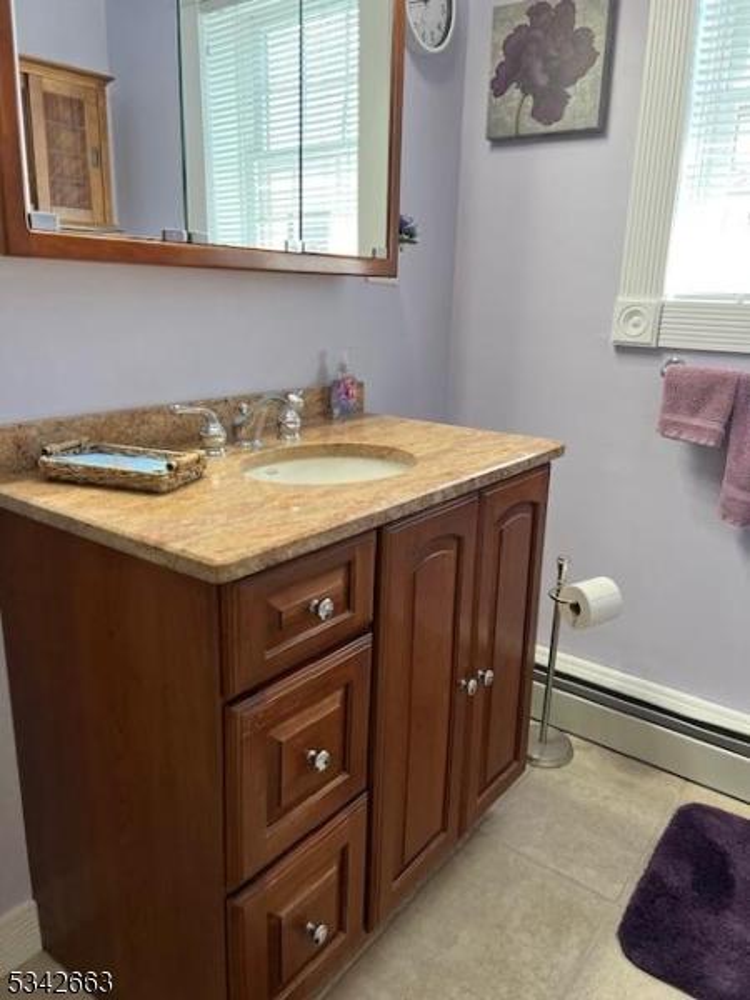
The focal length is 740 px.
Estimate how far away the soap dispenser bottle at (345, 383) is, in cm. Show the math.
Opposite edges: (344, 354), (344, 420)
Physical size ≈ 15.4 cm
Apparent size = 420 − 354 = 66 px
Depth = focal length × physical size ÷ apparent size = 740 × 15.4 ÷ 66 = 172.7 cm
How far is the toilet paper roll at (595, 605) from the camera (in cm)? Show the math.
Opposite edges: (564, 610), (622, 596)
Physical size ≈ 14.5 cm
Apparent size = √((622 − 564)² + (610 − 596)²) = 60 px
Depth = focal length × physical size ÷ apparent size = 740 × 14.5 ÷ 60 = 178.8 cm
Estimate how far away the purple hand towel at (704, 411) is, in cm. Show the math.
Opposite edges: (705, 366), (689, 444)
Physical size ≈ 17.9 cm
Apparent size = √((705 − 689)² + (444 − 366)²) = 80 px
Depth = focal length × physical size ÷ apparent size = 740 × 17.9 ÷ 80 = 165.6 cm
